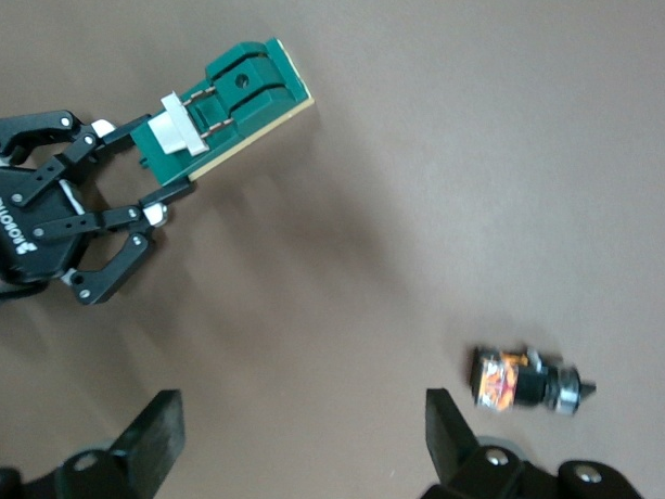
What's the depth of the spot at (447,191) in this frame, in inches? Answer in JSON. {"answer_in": 11.6}
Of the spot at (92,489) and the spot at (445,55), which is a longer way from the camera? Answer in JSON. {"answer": "spot at (445,55)"}
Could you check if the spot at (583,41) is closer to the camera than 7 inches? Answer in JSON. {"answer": false}
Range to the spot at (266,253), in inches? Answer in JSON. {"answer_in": 12.5}
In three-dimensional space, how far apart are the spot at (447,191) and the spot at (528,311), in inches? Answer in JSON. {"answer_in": 4.1}
